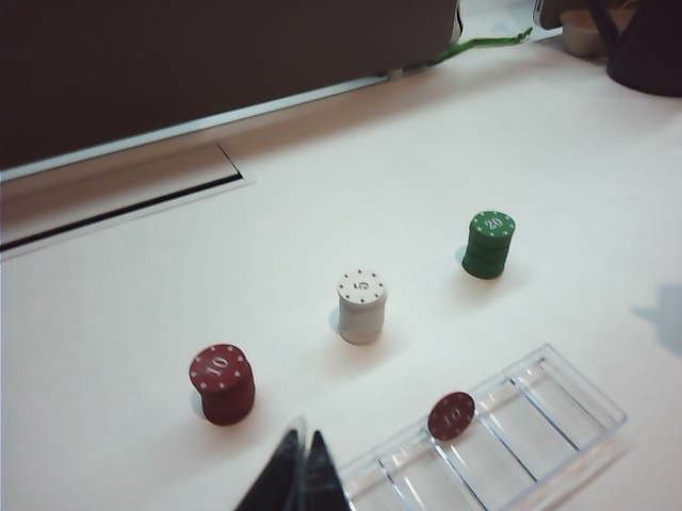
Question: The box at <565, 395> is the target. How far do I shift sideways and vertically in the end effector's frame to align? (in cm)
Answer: Right: 17.4 cm / down: 19.7 cm.

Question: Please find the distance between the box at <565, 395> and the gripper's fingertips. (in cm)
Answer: 33.9 cm.

